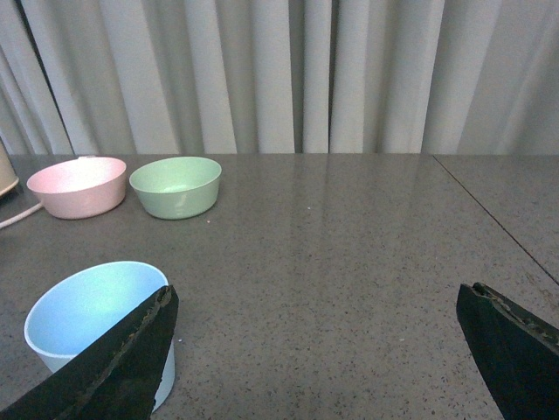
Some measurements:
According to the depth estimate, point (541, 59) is 23 inches from the camera.
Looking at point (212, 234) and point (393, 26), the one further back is point (393, 26).
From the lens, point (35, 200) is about 19 inches away.
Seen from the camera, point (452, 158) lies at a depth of 24 inches.
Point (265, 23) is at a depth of 21 inches.
